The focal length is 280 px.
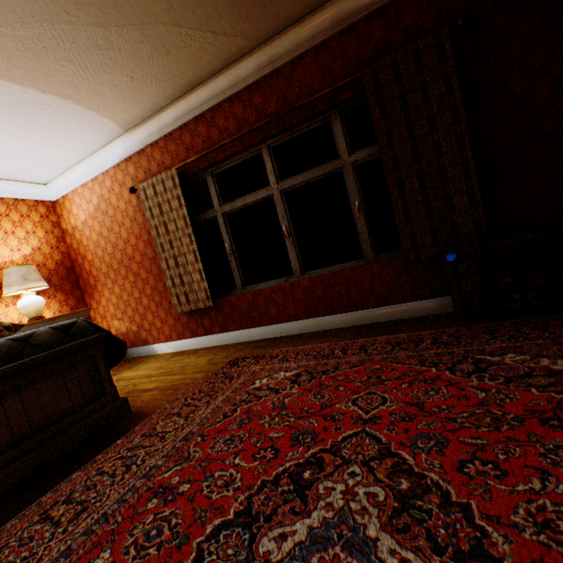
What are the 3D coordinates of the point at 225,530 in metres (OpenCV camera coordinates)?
(-0.20, 0.91, 1.02)

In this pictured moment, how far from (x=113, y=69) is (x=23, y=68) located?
73 centimetres

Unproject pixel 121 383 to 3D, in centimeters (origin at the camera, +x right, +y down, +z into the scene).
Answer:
(-194, 124, 342)

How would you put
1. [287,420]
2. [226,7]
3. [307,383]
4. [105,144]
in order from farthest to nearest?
[105,144]
[226,7]
[307,383]
[287,420]

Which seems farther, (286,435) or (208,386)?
(208,386)

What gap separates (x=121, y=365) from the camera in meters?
4.43

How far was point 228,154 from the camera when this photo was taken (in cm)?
349

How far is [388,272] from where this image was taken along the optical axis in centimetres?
300

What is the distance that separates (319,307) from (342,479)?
2.31 m

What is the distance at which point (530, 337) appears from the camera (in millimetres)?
1875

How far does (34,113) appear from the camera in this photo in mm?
3094

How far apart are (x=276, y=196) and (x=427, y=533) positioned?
126 inches

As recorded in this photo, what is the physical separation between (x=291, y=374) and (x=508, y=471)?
4.91 ft

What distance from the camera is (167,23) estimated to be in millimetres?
2471

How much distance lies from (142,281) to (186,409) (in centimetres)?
285

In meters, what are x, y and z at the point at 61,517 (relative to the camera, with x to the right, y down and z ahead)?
(-1.05, 1.13, 1.35)

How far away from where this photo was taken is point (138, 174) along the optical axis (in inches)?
161

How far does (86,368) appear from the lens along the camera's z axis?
2268mm

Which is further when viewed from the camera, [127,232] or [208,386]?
[127,232]

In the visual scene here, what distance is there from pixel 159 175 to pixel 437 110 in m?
3.30

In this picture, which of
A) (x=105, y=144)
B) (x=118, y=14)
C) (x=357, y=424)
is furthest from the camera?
(x=105, y=144)

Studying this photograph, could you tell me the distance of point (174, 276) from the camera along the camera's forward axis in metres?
4.04

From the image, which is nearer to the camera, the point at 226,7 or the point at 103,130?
the point at 226,7
